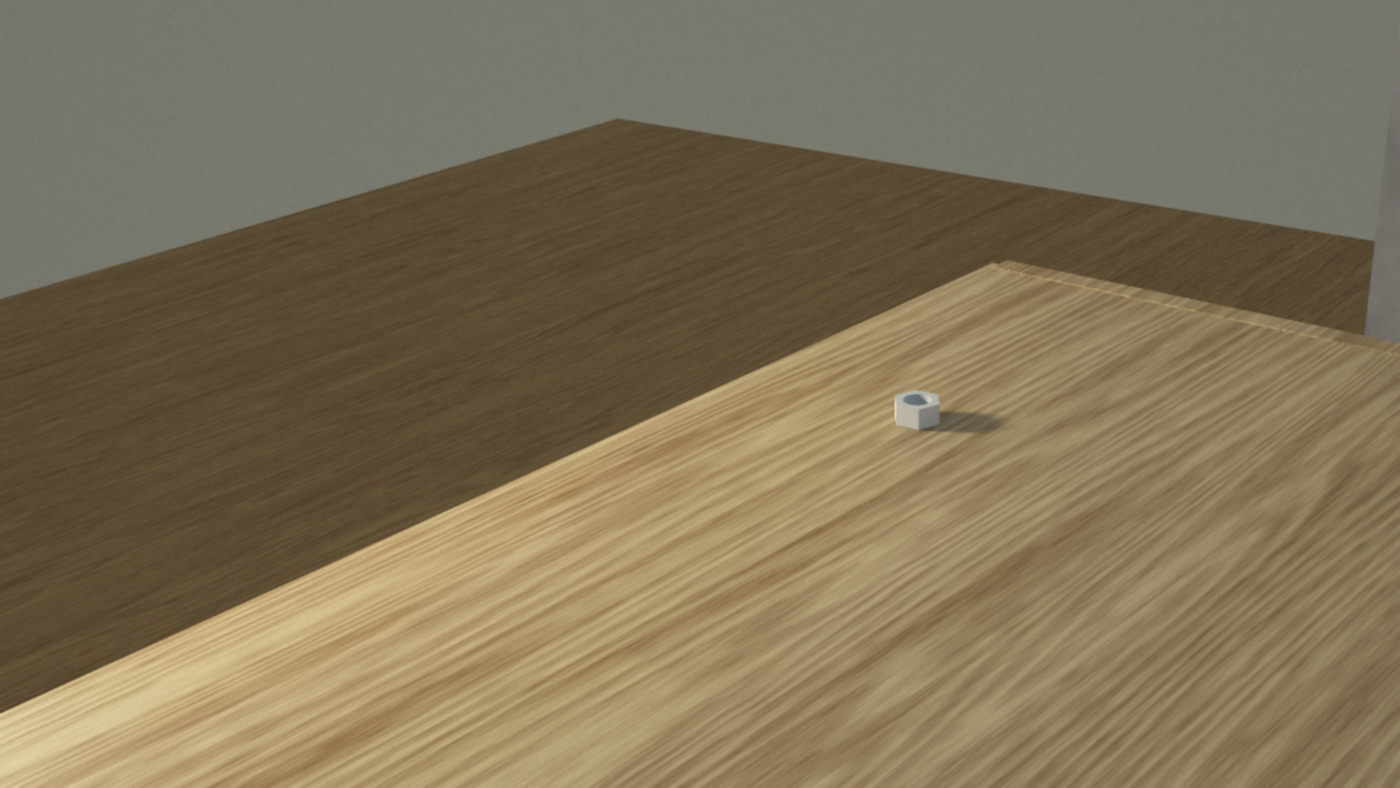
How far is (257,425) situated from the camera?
3.873m

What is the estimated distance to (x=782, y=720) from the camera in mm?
345

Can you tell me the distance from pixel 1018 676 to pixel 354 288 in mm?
4585

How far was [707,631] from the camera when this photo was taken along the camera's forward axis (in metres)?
0.380

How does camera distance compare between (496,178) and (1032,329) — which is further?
(496,178)

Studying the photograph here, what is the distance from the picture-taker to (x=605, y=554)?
16.44 inches

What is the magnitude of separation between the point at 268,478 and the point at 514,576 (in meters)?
3.313

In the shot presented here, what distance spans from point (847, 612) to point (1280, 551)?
0.111 meters

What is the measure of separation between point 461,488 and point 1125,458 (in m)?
3.110

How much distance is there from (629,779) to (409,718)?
0.181 feet

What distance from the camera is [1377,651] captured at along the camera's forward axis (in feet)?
1.173

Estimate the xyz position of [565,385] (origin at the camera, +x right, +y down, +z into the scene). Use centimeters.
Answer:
(-33.3, -2.1, 400.5)

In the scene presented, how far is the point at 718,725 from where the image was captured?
0.344 m

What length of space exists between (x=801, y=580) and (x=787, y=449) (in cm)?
7.7

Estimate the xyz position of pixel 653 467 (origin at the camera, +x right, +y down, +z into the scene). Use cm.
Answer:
(-1.3, 2.1, 46.5)

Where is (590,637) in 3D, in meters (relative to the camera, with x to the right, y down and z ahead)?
(-0.026, 0.057, 0.380)

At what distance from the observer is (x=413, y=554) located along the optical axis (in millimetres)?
423

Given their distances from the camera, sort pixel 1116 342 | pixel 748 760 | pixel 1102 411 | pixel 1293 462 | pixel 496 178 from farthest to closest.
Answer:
pixel 496 178, pixel 1116 342, pixel 1102 411, pixel 1293 462, pixel 748 760

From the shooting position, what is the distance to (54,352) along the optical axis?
14.492 ft

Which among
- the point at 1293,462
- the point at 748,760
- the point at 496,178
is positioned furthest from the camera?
the point at 496,178

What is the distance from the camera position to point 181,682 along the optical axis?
0.371 metres

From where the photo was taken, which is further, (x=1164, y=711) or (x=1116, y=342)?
(x=1116, y=342)

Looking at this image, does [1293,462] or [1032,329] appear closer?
[1293,462]
